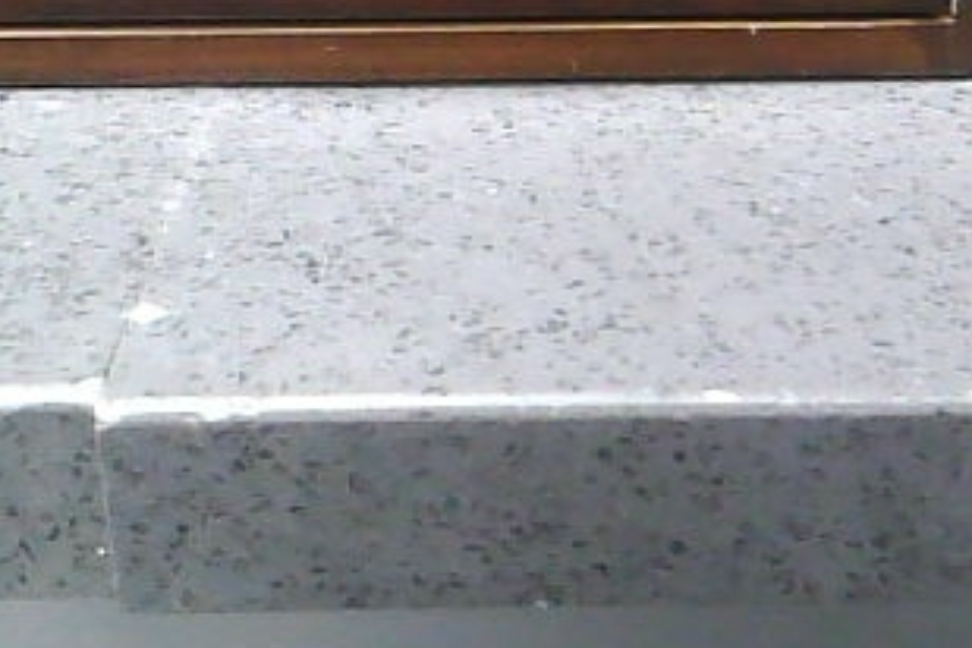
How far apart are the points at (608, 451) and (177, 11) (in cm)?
15.4
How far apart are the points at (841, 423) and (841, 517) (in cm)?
1.8
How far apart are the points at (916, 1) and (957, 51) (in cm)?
1.5
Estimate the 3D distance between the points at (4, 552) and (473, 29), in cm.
15.0
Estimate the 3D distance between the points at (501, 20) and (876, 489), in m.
0.142
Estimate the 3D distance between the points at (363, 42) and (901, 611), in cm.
16.2
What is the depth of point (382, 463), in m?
0.241
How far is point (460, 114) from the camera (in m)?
0.349
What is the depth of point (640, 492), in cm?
24.3
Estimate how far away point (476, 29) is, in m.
0.345
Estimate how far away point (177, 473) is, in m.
0.241
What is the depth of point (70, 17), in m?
0.342
